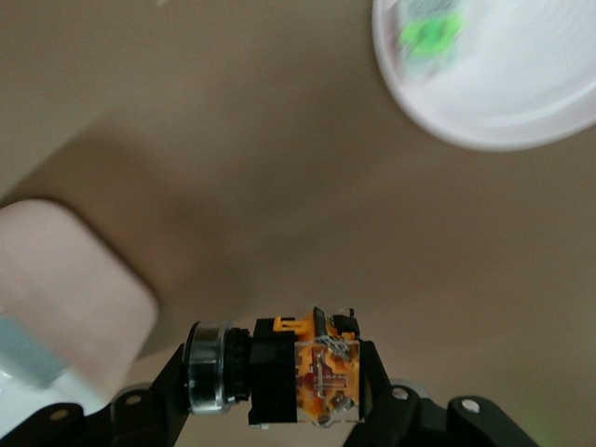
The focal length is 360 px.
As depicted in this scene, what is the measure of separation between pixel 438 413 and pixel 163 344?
435 mm

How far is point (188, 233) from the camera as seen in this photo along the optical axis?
1.209 ft

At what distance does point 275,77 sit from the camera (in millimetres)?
276

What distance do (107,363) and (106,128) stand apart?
219mm

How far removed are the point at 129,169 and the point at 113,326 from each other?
0.518ft

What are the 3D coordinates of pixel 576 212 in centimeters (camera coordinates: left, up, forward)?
(-22.6, 1.0, 29.1)

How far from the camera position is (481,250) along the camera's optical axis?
323 millimetres

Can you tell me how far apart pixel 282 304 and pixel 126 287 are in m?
0.17

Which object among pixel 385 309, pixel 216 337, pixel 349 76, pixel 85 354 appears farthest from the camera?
pixel 385 309

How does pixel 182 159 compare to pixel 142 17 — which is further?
pixel 182 159

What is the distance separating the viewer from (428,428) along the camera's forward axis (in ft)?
0.33

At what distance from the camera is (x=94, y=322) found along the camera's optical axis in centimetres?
34.1

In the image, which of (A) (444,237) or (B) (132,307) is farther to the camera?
(B) (132,307)

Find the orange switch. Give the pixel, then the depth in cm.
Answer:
[280, 377], 13.0 cm

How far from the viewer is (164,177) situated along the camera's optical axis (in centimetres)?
33.9

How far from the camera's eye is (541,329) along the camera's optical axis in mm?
356

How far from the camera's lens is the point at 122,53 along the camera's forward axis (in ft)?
0.94

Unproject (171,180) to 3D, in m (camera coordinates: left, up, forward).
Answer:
(0.121, 0.042, 0.339)
